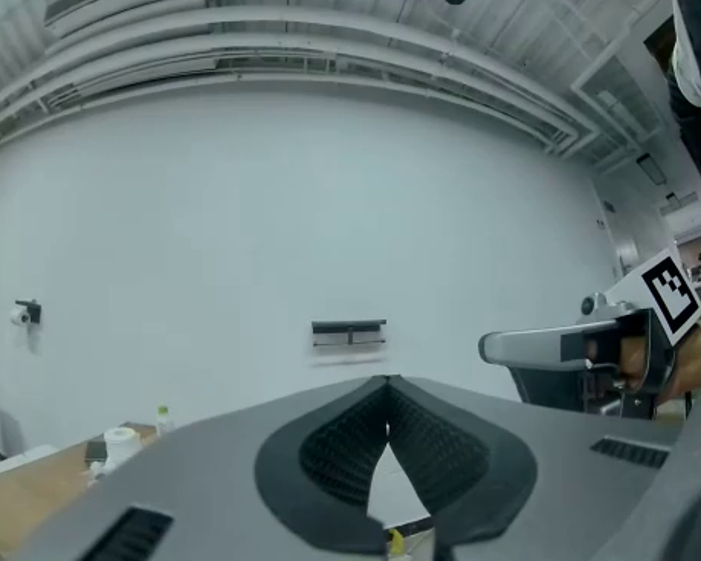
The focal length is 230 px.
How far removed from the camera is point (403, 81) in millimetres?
1196

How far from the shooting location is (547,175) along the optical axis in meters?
1.45

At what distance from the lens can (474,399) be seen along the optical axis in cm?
7.4

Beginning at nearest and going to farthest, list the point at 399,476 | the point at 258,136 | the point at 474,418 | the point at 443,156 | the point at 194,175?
the point at 474,418, the point at 399,476, the point at 194,175, the point at 258,136, the point at 443,156

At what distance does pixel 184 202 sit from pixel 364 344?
1.07 m

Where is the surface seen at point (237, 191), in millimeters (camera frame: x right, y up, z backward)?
(-551, 414, -1023)

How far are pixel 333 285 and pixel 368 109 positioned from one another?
118.4 cm

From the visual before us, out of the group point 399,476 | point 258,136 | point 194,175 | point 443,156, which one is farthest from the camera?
point 443,156

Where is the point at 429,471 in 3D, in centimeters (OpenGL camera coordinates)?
(2.7, -7.1, -6.9)

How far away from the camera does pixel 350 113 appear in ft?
4.06

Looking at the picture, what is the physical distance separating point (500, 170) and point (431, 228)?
2.821ft

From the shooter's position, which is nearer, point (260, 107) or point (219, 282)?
point (219, 282)

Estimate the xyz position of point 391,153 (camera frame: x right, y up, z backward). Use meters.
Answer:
(0.226, 0.738, -1.204)

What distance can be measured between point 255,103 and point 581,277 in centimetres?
260.2

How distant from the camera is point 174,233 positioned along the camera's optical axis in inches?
36.93

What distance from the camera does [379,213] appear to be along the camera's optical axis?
1.10 m

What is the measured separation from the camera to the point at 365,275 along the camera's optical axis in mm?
1020

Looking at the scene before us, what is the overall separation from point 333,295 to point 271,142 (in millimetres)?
890

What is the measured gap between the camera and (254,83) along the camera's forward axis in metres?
1.21

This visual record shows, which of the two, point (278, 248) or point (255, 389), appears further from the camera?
point (278, 248)

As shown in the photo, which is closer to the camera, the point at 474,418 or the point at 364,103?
the point at 474,418

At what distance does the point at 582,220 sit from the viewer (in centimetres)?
141.0

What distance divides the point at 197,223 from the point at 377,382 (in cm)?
115.8
